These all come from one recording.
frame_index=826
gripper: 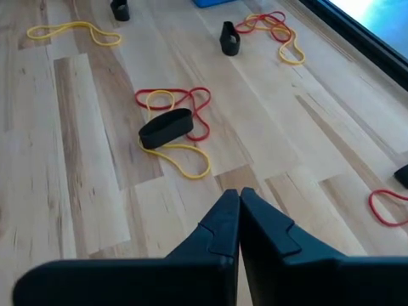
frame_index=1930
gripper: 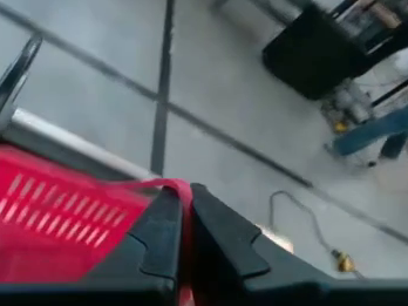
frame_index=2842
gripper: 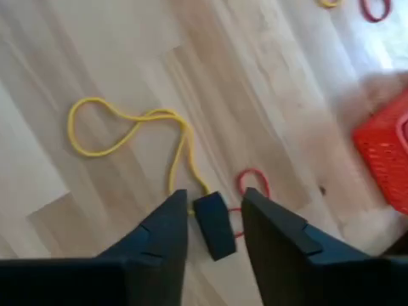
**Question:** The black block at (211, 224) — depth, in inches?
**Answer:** 8.2 inches

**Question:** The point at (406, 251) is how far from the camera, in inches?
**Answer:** 10.6 inches

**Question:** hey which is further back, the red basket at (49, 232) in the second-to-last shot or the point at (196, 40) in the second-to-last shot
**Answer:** The point at (196, 40) in the second-to-last shot

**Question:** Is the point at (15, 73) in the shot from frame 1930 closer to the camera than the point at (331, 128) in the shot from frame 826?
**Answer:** Yes

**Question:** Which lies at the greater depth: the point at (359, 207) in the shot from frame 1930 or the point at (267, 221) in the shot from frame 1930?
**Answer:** The point at (359, 207) in the shot from frame 1930

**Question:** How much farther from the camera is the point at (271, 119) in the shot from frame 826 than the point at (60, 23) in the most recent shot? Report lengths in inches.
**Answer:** 4.8 inches

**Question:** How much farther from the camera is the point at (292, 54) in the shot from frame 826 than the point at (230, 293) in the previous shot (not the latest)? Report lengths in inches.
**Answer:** 12.4 inches

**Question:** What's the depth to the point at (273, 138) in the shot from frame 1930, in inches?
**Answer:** 101.6 inches

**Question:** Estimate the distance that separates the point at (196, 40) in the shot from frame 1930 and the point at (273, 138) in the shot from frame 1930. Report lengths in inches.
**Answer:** 33.6 inches

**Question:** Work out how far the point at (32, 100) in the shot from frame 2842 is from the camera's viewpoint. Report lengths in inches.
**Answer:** 7.2 inches

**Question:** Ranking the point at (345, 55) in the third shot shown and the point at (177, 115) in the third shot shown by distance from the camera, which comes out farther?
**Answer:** The point at (345, 55) in the third shot shown

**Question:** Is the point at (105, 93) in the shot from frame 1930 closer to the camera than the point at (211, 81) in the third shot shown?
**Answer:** No

